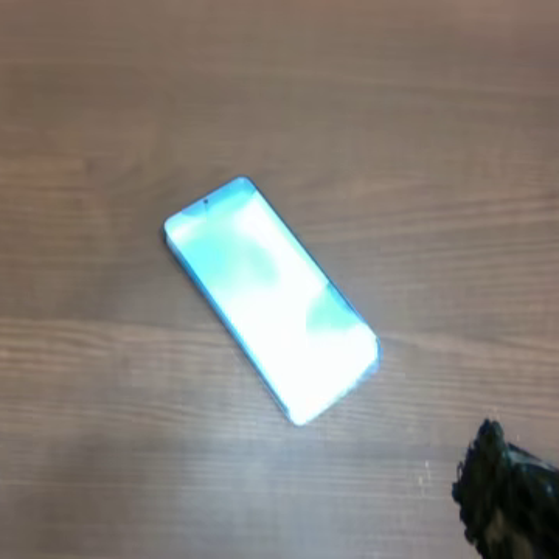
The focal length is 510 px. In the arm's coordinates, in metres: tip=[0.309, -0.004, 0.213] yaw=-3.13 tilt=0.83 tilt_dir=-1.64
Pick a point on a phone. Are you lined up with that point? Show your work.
Phone: pixel (272, 300)
Where the gripper would land if it went straight down: (197, 471)
Gap right in the image ≈ 0.045 m
Gap up in the image ≈ 0.106 m
Image right, in the arm's axes = (cos(yaw), sin(yaw)) = (cos(-3.13), sin(-3.13)) = (-1.000, -0.012)
Image up, in the arm's axes = (-sin(yaw), cos(yaw)) = (0.012, -1.000)
Move = gap right × image right + gap up × image up = 0.045 × (-1.000, -0.012) + 0.106 × (0.012, -1.000) = (-0.044, -0.107) m
Target = tip + move = (0.309, -0.004) + (-0.044, -0.107) = (0.265, -0.111) m
Length of the move = √((-0.044)² + (-0.107)²) = 0.116 m
Lined up (within 0.02 m)? 0.116 ≥ 0.02, so no
